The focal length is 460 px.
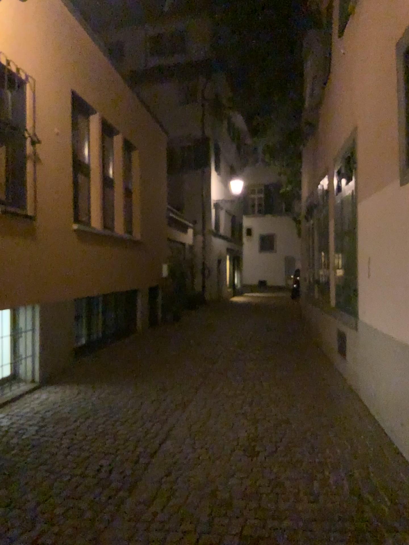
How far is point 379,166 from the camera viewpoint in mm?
4188

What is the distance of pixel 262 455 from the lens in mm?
3598

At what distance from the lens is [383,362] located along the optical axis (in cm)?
420

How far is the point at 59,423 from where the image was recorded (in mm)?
4277

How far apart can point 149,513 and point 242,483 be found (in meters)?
0.69

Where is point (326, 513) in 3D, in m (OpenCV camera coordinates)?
(0.74, 1.49, 2.77)

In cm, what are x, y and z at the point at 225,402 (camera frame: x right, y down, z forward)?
(24, 147, 494)

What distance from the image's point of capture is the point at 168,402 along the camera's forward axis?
498 centimetres

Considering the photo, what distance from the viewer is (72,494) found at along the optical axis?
3076 mm

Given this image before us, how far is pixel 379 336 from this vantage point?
14.2 feet

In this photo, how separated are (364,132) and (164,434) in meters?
3.37

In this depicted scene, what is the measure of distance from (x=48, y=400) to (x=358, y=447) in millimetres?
3139

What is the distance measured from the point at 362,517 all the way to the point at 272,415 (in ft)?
5.94

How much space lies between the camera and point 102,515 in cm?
283

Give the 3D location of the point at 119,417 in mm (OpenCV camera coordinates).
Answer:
(-830, 1483, 4508)

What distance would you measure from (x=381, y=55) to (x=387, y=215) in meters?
1.37

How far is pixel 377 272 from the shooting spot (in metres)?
4.39
